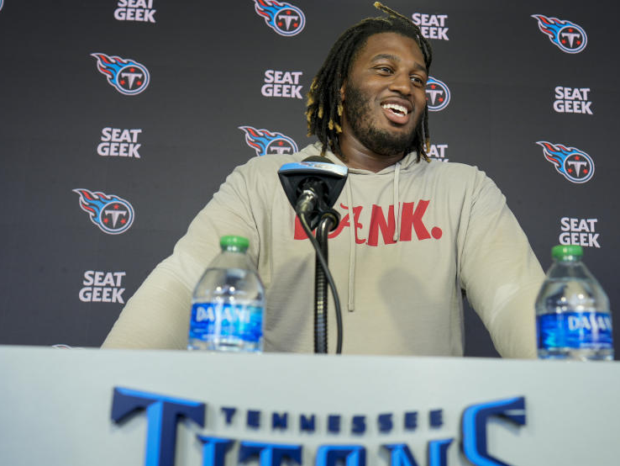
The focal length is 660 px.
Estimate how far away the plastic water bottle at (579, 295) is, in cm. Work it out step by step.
Edges: (570, 245), (575, 360)
Physical size across the view ≈ 13.5 cm
Size in pixels = √((575 - 570)² + (360 - 245)²) = 115 px
Distance from the camera = focal length × physical size / size in pixels = 660 × 13.5 / 115 = 77.5 cm
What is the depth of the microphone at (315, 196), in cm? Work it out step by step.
Edges: (312, 155), (312, 230)
Physical size across the view ≈ 9.1 cm
Size in pixels = 230 - 155 = 75 px
Distance from the camera = focal length × physical size / size in pixels = 660 × 9.1 / 75 = 80.1 cm
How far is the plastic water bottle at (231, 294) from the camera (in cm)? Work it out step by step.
Edges: (231, 235), (224, 351)
Physical size across the view ≈ 12.4 cm
Size in pixels = √((231 - 224)² + (351 - 235)²) = 116 px
Distance from the camera = focal length × physical size / size in pixels = 660 × 12.4 / 116 = 70.6 cm
